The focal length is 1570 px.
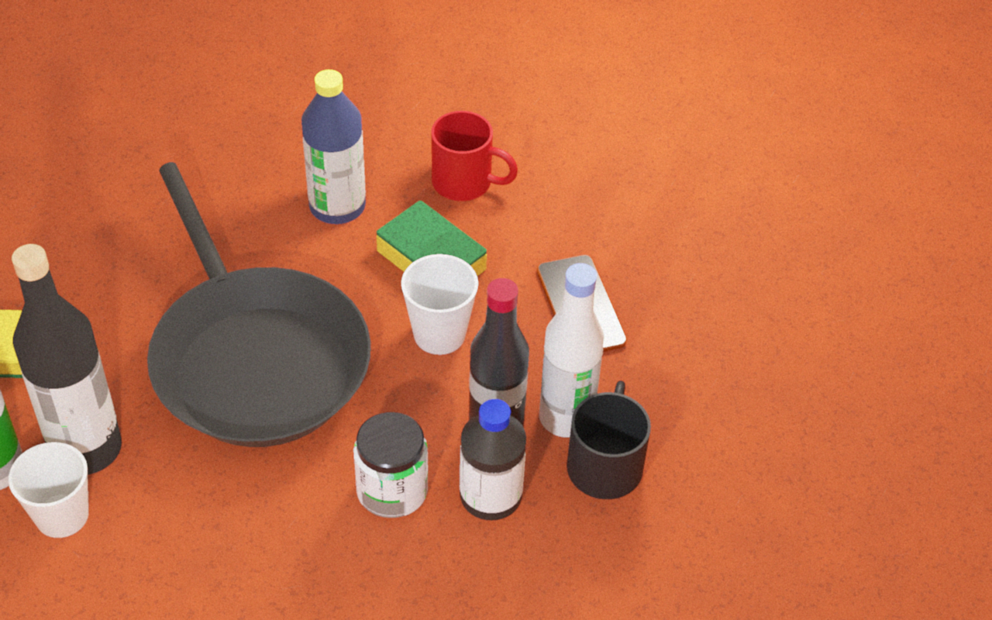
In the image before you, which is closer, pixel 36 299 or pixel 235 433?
pixel 36 299

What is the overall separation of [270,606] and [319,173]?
0.525 meters

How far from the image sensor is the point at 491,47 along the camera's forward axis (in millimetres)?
2091

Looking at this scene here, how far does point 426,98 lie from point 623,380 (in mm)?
508

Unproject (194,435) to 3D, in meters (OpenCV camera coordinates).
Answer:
(-0.322, 0.134, 1.676)

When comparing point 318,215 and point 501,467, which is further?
point 318,215

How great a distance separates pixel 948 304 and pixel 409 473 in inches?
27.05

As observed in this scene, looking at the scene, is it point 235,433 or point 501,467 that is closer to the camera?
point 501,467

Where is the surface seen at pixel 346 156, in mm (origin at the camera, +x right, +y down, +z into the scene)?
(-172, -175, 1798)

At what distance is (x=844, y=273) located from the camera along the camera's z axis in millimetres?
1850

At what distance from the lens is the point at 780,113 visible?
202.5cm

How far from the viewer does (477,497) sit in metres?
1.591

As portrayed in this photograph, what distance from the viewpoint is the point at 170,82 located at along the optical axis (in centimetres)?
203.0

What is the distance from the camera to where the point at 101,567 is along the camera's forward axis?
1.570m

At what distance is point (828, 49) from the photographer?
210.9 centimetres

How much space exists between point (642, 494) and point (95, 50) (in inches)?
37.87

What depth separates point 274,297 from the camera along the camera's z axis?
1782 millimetres
